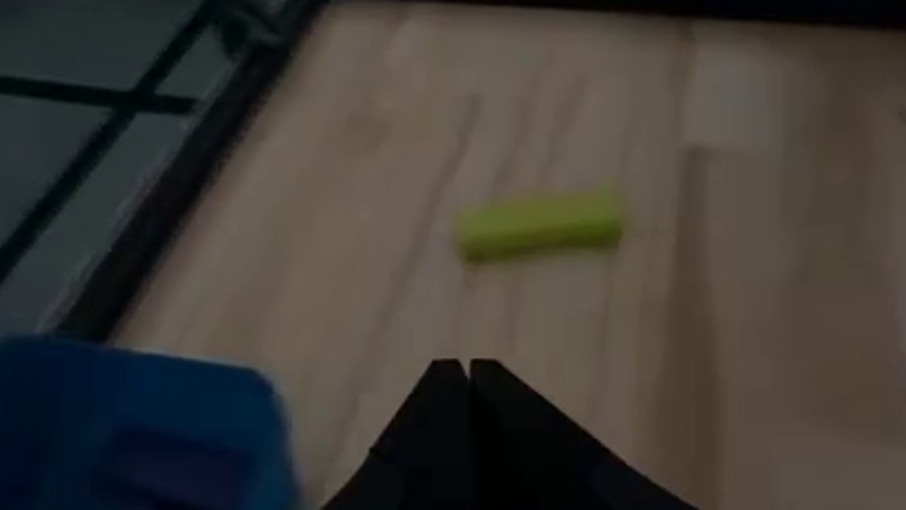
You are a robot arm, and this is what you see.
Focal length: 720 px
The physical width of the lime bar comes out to 2.7cm.
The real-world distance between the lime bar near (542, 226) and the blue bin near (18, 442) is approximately 24.1cm.
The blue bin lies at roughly 28.5cm from the camera.
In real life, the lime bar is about 7.8cm long.
